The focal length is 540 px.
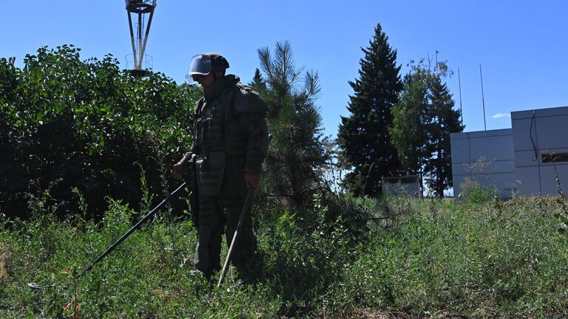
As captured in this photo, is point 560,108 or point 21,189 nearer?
point 21,189

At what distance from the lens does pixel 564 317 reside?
3.43 metres

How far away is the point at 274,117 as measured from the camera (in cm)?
725

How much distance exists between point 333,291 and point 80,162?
533cm

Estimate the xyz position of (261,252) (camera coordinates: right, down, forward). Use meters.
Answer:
(-0.19, 0.79, 4.59)

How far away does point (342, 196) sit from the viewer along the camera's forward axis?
274 inches

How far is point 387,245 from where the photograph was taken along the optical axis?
5.57 m

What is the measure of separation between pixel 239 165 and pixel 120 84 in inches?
214

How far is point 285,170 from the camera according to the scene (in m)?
7.13

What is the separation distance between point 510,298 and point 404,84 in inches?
1476

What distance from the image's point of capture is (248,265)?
4.28m

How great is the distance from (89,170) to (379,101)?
112ft

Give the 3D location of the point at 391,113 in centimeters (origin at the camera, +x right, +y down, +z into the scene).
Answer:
(775, -333, 3900)

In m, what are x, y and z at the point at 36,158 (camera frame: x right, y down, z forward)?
(-3.52, -0.02, 7.72)

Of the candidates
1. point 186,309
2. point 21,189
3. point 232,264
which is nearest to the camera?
point 186,309

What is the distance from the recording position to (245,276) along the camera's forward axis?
4.19m

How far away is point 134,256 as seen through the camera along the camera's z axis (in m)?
4.95

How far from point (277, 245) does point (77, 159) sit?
4.65m

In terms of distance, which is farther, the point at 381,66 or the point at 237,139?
the point at 381,66

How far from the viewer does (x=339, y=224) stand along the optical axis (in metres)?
6.06

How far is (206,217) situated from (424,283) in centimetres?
180

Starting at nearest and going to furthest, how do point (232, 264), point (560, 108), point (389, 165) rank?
point (232, 264) → point (560, 108) → point (389, 165)

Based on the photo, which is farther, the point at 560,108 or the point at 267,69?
the point at 560,108
